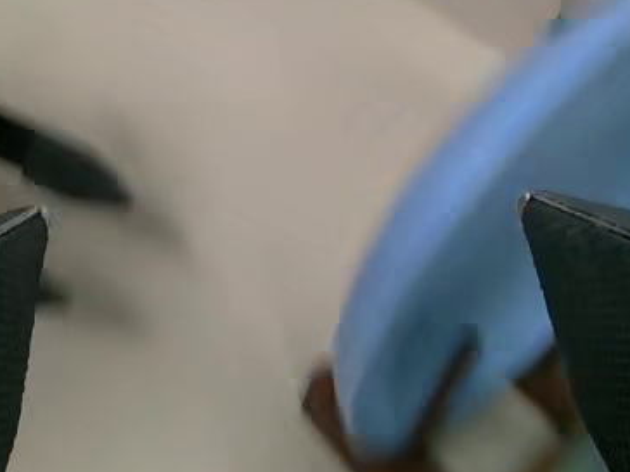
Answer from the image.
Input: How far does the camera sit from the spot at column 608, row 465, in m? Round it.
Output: Around 0.09 metres.
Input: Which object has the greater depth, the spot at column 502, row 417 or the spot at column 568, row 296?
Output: That's the spot at column 502, row 417.
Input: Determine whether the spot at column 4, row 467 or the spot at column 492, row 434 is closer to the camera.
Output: Looks like the spot at column 4, row 467.
